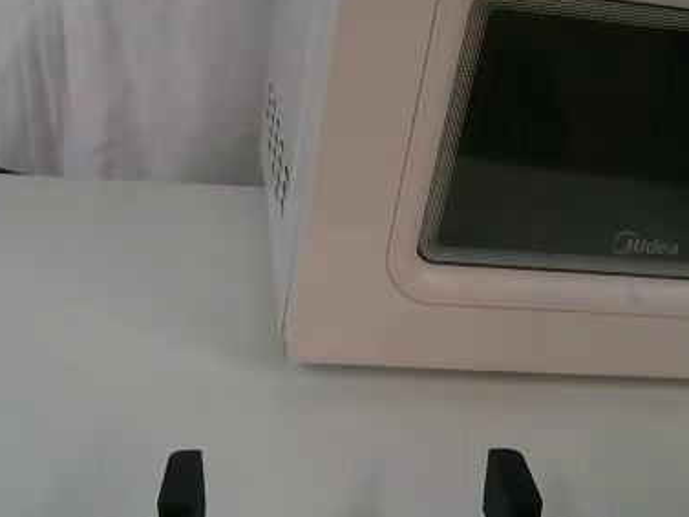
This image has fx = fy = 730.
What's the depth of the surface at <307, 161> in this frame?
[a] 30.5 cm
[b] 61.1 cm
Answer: a
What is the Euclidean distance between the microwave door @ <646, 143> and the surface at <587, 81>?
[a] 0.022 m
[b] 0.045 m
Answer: b
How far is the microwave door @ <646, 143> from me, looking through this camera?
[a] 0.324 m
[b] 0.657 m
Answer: a
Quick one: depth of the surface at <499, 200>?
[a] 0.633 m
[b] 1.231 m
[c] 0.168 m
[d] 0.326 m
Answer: d
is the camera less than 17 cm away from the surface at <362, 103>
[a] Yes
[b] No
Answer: b
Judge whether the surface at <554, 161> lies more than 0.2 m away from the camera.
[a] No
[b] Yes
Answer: b
